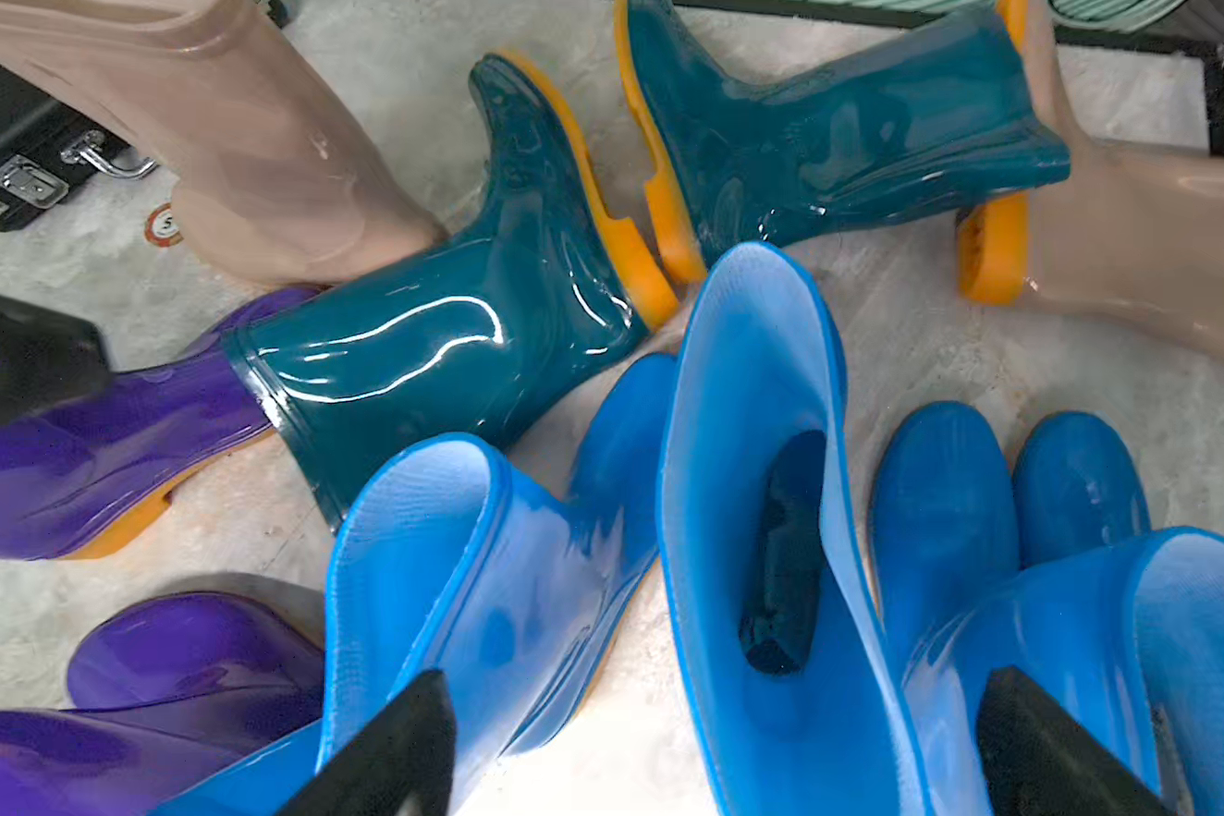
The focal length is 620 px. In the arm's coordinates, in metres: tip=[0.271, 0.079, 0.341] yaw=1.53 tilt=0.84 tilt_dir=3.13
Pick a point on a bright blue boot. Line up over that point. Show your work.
Bright blue boot: pixel (483, 579)
Where the gripper would land: (717, 670)
Error right in the image ≈ -0.066 m
Error up in the image ≈ 0.021 m
Image right, in the arm's axes = (cos(yaw), sin(yaw)) = (cos(1.53), sin(1.53)) = (0.041, 0.999)
Image up, in the arm's axes = (-sin(yaw), cos(yaw)) = (-0.999, 0.041)
Move = error right × image right + error up × image up = -0.066 × (0.041, 0.999) + 0.021 × (-0.999, 0.041) = (-0.024, -0.065) m
Target = tip + move = (0.271, 0.079) + (-0.024, -0.065) = (0.247, 0.014) m
Distance to move = √((-0.024)² + (-0.065)²) = 0.069 m
Lined up before moving (within 0.02 m)? 0.069 ≥ 0.02, so no
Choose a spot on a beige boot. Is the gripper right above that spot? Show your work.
Beige boot: pixel (131, 29)
Where the gripper would land: (717, 670)
Error right in the image ≈ -0.242 m
Error up in the image ≈ 0.222 m
Image right, in the arm's axes = (cos(yaw), sin(yaw)) = (cos(1.53), sin(1.53)) = (0.041, 0.999)
Image up, in the arm's axes = (-sin(yaw), cos(yaw)) = (-0.999, 0.041)
Move = error right × image right + error up × image up = -0.242 × (0.041, 0.999) + 0.222 × (-0.999, 0.041) = (-0.232, -0.233) m
Target = tip + move = (0.271, 0.079) + (-0.232, -0.233) = (0.039, -0.154) m
Distance to move = √((-0.232)² + (-0.233)²) = 0.329 m
Lined up (within 0.02 m)? 0.329 ≥ 0.02, so no
